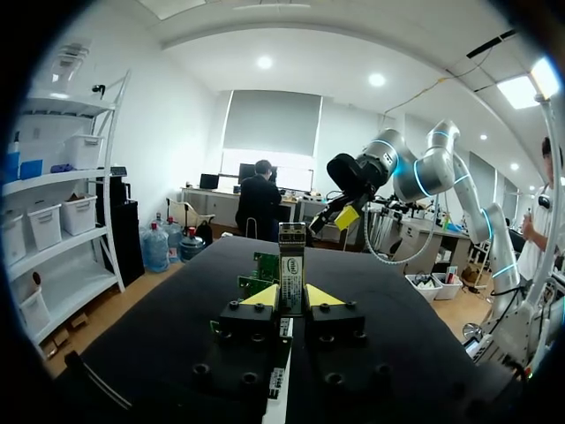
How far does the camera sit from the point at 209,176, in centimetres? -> 260.5 centimetres.
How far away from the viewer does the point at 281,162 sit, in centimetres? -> 299.1 centimetres.
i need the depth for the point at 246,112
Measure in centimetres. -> 286.6 centimetres.
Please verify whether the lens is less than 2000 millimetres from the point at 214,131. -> No.
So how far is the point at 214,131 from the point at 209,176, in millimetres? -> 1037 millimetres.
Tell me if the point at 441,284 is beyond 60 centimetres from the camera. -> Yes.
